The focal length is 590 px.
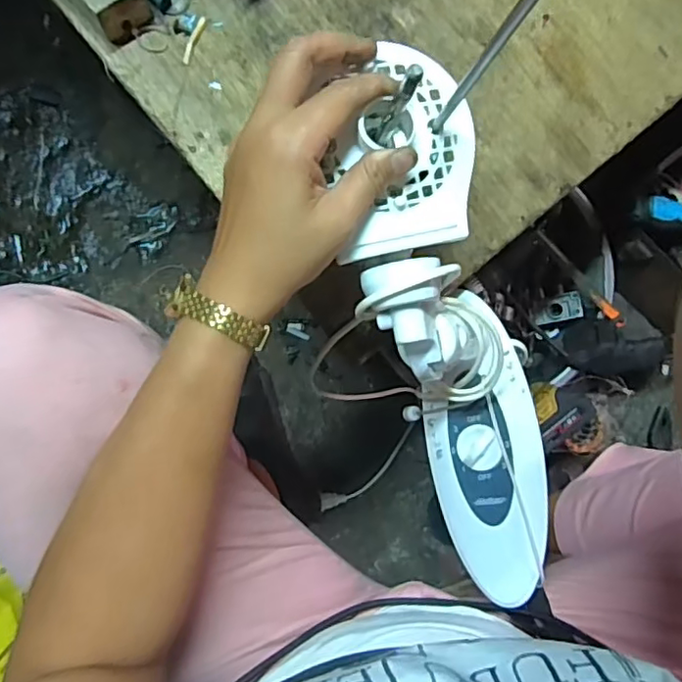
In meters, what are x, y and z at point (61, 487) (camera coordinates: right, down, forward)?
(-0.154, 0.081, 0.328)

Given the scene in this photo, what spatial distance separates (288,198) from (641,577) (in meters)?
0.396

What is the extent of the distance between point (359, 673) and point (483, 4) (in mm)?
476

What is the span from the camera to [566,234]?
711 mm

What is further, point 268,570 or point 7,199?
point 7,199

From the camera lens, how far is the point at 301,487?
0.734 m

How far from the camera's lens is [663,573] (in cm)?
43.9

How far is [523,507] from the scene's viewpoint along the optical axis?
45.1cm

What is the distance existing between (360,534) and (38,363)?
0.528m

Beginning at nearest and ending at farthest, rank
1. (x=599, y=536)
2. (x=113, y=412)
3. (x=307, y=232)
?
1. (x=307, y=232)
2. (x=113, y=412)
3. (x=599, y=536)

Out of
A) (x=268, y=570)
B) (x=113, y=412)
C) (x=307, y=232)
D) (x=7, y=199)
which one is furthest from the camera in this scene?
(x=7, y=199)

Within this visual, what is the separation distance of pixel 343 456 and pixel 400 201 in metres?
0.493

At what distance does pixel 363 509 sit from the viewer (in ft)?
2.483

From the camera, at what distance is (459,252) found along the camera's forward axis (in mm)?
458

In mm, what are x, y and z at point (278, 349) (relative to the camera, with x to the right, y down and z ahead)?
(-80, 11, 766)

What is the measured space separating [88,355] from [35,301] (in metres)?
0.041

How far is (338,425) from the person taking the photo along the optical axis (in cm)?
76.5

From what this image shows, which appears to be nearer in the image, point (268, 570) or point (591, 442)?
point (268, 570)

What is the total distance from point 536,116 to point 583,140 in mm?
42

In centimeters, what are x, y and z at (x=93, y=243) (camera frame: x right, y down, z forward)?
(-31.3, -12.4, 75.2)

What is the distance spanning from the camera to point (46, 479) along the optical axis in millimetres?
325

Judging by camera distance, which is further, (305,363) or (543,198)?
(305,363)

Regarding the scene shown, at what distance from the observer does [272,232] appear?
0.296m
